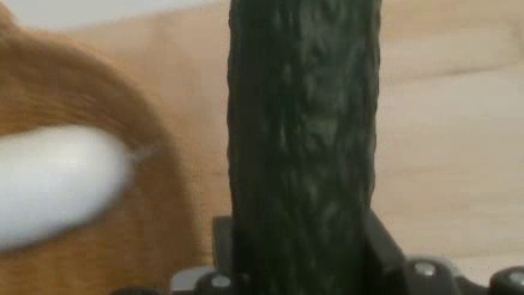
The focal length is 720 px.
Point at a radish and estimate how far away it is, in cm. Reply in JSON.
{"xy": [8, 188], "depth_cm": 37.2}
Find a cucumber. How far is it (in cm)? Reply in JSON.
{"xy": [307, 112], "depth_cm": 14.5}
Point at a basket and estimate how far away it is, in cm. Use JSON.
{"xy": [68, 76], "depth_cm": 39.5}
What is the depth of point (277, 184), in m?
0.15
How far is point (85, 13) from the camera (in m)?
0.46
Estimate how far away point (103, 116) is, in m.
0.40
